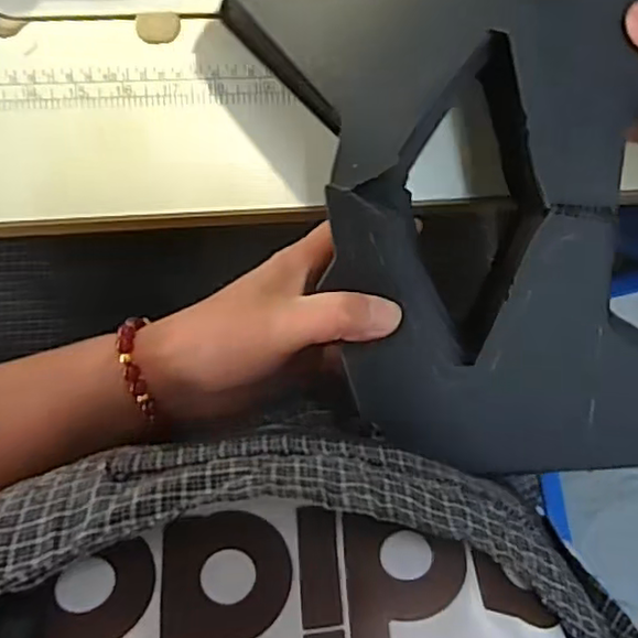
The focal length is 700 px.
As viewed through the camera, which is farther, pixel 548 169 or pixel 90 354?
pixel 90 354

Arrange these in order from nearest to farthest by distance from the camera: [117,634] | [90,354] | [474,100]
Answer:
[117,634]
[90,354]
[474,100]

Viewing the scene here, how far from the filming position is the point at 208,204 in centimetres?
40.8

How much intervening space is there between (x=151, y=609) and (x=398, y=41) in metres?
0.243

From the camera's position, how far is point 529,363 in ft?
1.000

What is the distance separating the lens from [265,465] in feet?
0.825

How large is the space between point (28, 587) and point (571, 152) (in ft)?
0.864

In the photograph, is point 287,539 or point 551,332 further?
point 551,332

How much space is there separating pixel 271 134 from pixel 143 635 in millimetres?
267

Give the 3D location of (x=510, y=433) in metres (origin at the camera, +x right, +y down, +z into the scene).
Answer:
(0.086, 0.051, 0.307)

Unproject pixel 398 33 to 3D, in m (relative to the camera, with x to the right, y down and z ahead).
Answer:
(0.035, -0.125, 0.299)

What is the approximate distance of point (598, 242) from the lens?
29.8cm

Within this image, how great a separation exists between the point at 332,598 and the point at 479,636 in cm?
5.1

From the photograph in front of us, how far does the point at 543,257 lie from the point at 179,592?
0.651ft

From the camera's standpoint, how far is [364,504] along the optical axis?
0.233m

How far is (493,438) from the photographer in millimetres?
308

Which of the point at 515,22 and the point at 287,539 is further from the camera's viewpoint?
the point at 515,22

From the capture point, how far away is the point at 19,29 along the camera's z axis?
0.394 m

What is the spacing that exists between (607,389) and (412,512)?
0.120 metres

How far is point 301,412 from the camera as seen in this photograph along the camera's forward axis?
0.375 m

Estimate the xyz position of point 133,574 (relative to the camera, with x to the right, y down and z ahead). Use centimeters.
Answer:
(-6.1, 8.5, 23.9)

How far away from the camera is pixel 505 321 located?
30.7cm

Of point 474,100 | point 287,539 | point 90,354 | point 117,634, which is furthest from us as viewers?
point 474,100
